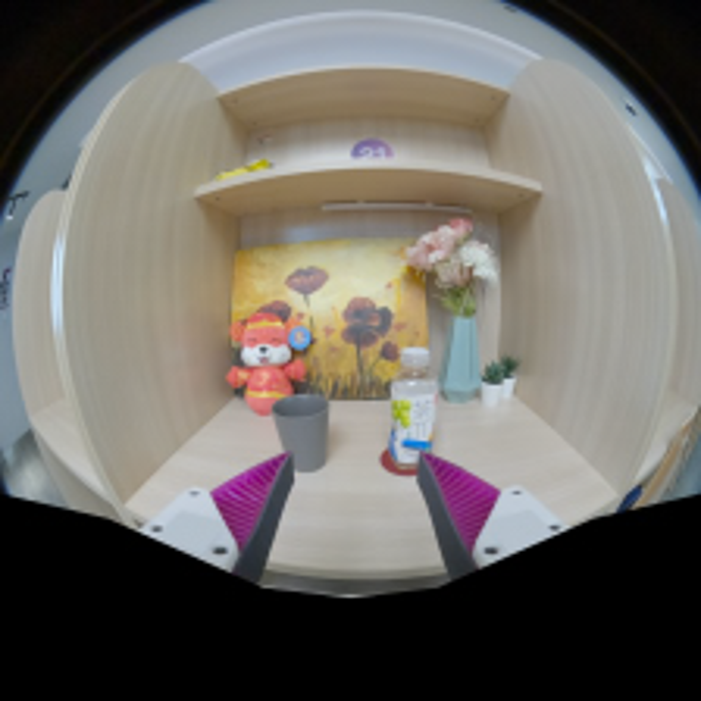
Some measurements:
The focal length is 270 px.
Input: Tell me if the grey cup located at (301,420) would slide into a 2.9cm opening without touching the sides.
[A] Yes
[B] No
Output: [B]
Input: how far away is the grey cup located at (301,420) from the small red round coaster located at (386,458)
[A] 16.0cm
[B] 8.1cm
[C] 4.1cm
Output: [A]
